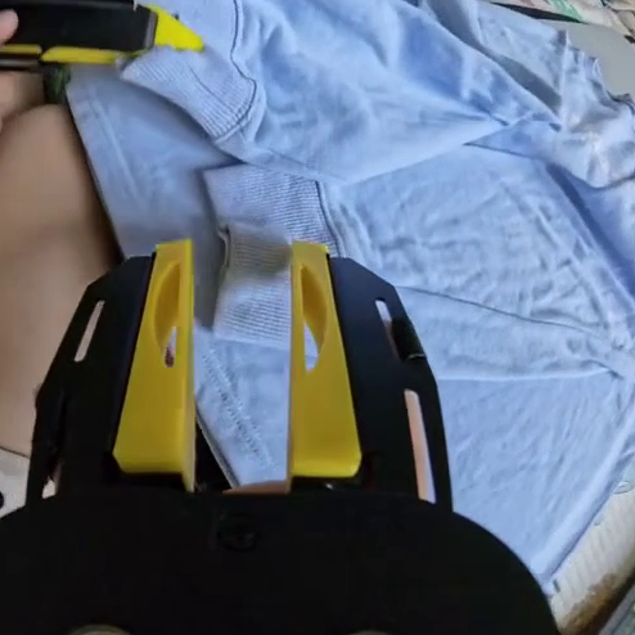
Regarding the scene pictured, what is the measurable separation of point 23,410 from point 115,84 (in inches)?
10.44

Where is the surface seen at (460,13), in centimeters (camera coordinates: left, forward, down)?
(-23.0, 38.9, -40.7)

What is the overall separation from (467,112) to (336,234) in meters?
0.214

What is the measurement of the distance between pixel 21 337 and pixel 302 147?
0.798ft

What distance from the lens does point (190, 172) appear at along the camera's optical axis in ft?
0.774

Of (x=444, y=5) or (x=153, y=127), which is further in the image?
(x=444, y=5)

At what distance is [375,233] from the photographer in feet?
0.870

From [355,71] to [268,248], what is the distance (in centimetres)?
19.7

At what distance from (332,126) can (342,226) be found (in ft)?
0.277

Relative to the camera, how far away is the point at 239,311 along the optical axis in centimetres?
21.6

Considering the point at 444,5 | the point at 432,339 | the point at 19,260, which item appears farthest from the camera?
the point at 444,5

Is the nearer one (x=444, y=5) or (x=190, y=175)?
(x=190, y=175)

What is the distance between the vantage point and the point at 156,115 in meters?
0.232

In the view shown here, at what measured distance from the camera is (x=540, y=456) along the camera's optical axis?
0.894 feet

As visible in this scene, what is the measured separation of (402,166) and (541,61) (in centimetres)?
48.2

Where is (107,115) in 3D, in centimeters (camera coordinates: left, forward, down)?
(16.1, 22.3, -15.6)

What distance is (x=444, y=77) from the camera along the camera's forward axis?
31.7cm

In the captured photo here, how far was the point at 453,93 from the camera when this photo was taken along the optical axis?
0.319 metres

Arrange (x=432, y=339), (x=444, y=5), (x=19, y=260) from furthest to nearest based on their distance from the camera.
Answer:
(x=444, y=5) > (x=432, y=339) > (x=19, y=260)

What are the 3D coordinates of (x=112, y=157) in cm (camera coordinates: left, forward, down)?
(14.8, 22.1, -11.5)

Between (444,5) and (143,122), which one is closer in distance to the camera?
(143,122)

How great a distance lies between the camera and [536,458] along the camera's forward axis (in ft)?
0.889

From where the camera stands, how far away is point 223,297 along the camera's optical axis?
213mm
